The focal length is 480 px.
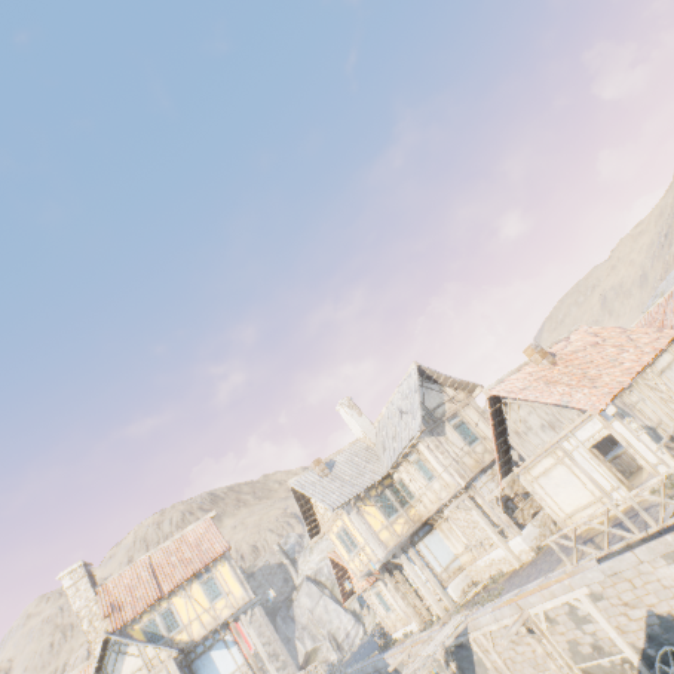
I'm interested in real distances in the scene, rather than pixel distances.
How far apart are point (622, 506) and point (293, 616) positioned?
183 feet

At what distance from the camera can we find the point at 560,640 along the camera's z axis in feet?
50.2

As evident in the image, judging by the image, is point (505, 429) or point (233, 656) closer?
point (505, 429)

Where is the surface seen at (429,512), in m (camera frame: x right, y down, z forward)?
(4.80, 8.86, 23.87)

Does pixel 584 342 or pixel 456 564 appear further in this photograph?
pixel 456 564

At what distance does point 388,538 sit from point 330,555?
24.4 ft

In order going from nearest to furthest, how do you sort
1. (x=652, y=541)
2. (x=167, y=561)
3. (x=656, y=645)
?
1. (x=652, y=541)
2. (x=656, y=645)
3. (x=167, y=561)

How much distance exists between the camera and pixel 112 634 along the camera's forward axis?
25.4m

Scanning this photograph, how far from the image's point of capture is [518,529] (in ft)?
67.1

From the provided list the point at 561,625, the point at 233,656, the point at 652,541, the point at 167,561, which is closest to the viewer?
the point at 652,541

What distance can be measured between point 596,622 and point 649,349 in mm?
9812

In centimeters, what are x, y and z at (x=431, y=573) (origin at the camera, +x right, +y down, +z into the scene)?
(480, 1172, 2350)

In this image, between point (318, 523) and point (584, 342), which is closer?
point (584, 342)

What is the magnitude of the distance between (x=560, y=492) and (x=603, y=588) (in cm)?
471

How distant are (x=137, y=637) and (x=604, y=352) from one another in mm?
27241

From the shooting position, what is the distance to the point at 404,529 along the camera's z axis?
24.0 metres

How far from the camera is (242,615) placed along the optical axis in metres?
27.6

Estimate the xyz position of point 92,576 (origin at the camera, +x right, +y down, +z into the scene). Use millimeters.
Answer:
(-14305, 14199, 29815)

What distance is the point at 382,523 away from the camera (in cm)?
2393

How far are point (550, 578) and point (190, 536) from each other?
2286 centimetres

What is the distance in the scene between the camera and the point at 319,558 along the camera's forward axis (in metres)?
64.5

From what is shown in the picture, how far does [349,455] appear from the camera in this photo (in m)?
27.7

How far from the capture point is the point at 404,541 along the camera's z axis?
23953 millimetres
